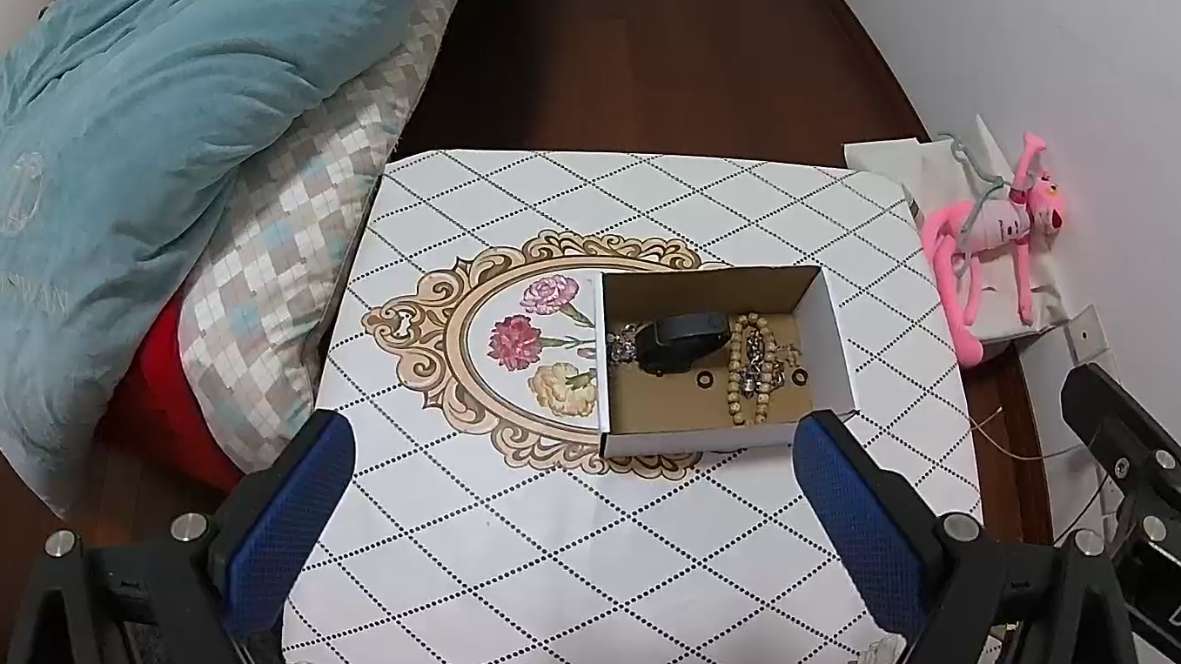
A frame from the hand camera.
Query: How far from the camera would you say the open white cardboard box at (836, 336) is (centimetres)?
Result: ~35.8 cm.
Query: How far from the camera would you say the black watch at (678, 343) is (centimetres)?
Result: ~38.4 cm.
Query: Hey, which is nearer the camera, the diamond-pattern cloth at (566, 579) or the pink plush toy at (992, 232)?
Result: The diamond-pattern cloth.
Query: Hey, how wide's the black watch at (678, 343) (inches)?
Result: ~2.9 in.
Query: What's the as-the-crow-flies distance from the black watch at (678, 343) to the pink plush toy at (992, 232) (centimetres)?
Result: ~73.7 cm.
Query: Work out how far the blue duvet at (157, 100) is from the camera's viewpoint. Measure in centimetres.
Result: ~36.2 cm.
